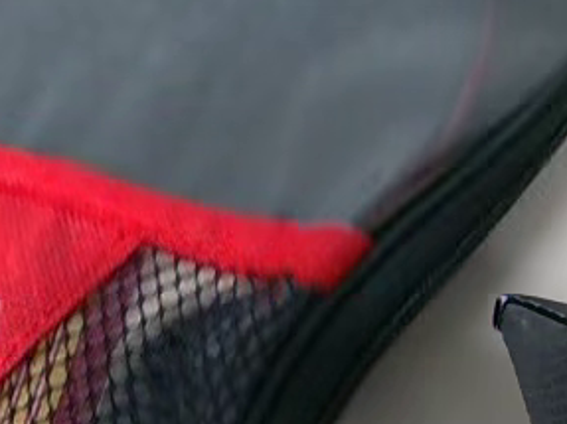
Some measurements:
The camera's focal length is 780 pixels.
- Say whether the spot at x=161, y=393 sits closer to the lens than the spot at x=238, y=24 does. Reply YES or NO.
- YES.
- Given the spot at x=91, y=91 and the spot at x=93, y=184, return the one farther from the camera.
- The spot at x=91, y=91.
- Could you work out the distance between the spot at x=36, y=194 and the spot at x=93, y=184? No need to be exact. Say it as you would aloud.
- Fourteen millimetres.
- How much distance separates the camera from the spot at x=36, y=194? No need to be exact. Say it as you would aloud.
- One hundred fifty-four millimetres.
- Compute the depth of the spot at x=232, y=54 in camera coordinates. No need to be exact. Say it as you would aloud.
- One hundred sixty-seven millimetres.
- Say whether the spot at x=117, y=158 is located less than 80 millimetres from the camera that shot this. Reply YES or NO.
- NO.
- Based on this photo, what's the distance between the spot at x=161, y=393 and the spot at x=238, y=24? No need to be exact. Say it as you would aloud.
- Eighty-six millimetres.
